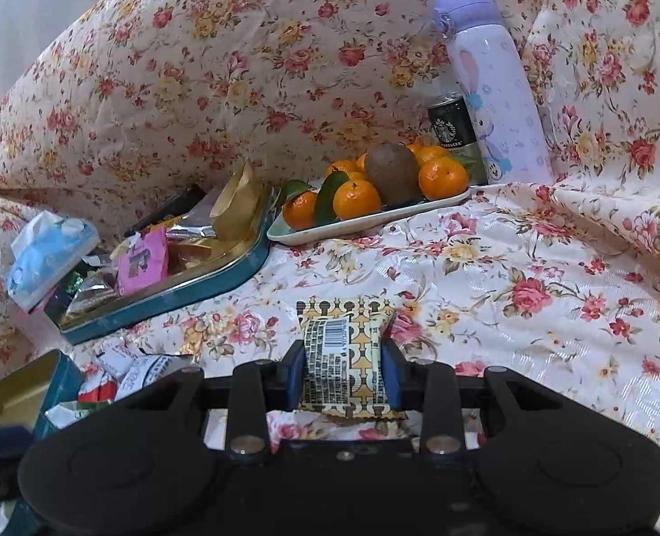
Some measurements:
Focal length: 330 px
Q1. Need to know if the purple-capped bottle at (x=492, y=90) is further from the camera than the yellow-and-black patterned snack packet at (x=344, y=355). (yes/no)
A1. Yes.

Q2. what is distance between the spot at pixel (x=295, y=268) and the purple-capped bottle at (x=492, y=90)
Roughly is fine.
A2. 0.22 m.

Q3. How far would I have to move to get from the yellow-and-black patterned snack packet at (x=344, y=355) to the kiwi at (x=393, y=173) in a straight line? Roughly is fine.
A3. 0.20 m.

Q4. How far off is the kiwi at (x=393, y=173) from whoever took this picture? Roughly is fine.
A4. 0.28 m.

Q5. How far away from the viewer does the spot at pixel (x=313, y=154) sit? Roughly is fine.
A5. 0.39 m.

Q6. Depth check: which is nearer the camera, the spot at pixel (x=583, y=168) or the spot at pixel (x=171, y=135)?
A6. The spot at pixel (x=583, y=168).

